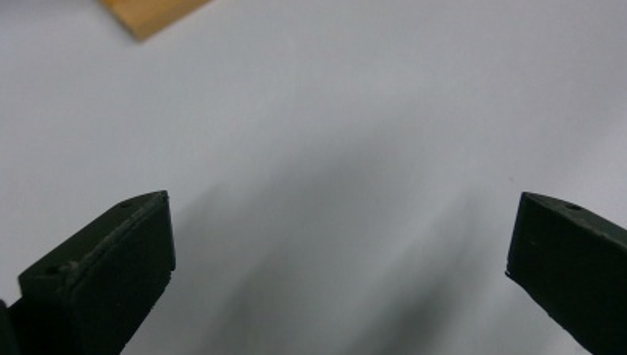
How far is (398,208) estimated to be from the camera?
136 millimetres

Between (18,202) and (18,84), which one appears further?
(18,84)

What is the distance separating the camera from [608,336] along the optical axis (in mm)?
64

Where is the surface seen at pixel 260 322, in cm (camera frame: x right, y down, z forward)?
(-1.8, 5.0, 11.7)

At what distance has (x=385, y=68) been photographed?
0.166m

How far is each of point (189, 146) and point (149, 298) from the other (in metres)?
0.082

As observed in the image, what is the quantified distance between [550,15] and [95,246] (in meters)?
0.227

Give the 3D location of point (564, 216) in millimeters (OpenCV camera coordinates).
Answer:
(54, 8, 73)

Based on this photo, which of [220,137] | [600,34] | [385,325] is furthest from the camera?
[600,34]

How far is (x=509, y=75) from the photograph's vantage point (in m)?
0.165

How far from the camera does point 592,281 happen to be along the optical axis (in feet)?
0.220

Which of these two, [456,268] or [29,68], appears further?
[29,68]

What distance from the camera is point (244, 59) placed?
0.168 m

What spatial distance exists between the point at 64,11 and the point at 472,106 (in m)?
0.217

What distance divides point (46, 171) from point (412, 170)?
0.153 m

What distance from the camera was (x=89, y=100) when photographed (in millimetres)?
157

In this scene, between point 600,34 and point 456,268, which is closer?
point 456,268

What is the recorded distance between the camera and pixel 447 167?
14.4 cm

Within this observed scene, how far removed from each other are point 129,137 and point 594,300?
16.4cm

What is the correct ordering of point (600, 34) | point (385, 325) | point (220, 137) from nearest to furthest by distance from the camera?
point (385, 325) < point (220, 137) < point (600, 34)

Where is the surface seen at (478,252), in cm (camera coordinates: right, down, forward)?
(6.2, 2.8, 12.8)

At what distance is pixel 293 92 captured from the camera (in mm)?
160

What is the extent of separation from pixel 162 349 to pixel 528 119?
0.173 m
